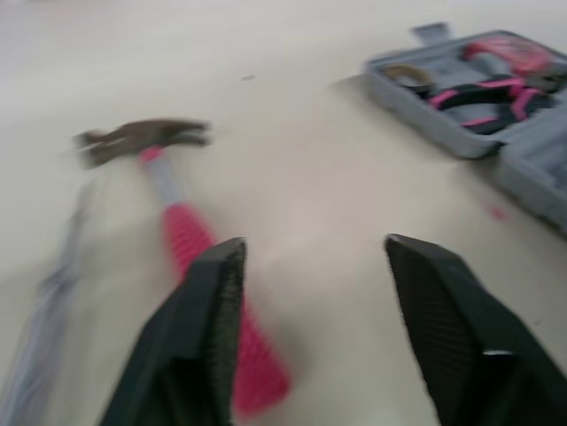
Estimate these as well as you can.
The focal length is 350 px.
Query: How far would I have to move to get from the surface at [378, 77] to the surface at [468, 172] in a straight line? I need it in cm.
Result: It comes to 9.8 cm.
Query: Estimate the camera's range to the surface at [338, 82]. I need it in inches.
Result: Roughly 10.5 in.
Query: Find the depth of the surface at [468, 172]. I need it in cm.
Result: Depth: 20.7 cm.
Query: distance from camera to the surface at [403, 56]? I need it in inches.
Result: 10.9 in, roughly.
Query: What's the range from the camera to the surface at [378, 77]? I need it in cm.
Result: 25.4 cm, roughly.
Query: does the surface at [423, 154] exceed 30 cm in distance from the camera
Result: No
